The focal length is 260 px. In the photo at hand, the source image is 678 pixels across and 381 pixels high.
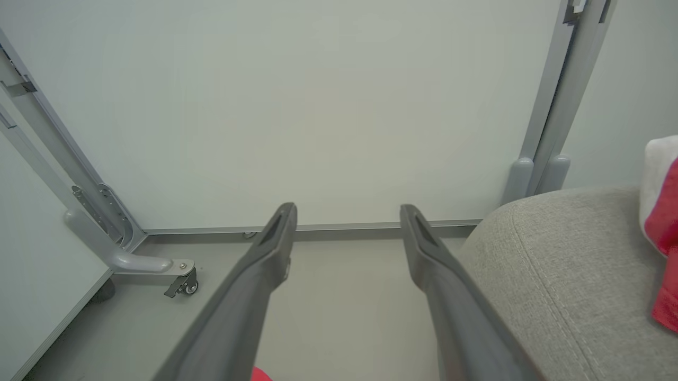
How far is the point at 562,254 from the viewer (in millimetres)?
202

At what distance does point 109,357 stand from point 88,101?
0.53 m

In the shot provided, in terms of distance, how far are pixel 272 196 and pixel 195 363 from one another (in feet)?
1.86

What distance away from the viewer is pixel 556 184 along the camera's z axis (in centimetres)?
50.5

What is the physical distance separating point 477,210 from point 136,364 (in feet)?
2.56

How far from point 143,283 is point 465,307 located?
829 millimetres

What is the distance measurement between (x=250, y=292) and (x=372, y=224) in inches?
22.48

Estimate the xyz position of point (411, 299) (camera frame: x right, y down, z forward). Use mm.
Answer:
(151, 228, 534)

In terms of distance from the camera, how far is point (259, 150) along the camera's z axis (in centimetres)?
53.7

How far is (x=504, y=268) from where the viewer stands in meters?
0.23

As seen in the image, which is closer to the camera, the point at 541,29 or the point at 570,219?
the point at 570,219

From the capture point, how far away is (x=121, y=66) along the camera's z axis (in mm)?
457

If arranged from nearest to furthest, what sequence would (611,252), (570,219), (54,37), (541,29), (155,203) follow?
(611,252), (570,219), (541,29), (54,37), (155,203)

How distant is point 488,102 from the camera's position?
0.44 meters

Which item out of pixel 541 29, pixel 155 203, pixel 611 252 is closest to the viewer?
pixel 611 252

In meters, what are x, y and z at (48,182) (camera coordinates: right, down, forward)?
(-0.572, -0.013, 0.485)

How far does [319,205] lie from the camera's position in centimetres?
60.9

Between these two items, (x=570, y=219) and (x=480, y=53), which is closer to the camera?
(x=570, y=219)

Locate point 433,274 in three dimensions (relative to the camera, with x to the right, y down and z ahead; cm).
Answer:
(2.8, 2.6, 7.8)

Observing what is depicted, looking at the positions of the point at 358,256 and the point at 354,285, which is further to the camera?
the point at 358,256

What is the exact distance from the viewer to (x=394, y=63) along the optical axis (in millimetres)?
423

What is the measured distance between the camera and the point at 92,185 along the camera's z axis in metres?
0.62

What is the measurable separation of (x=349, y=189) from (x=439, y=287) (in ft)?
1.65
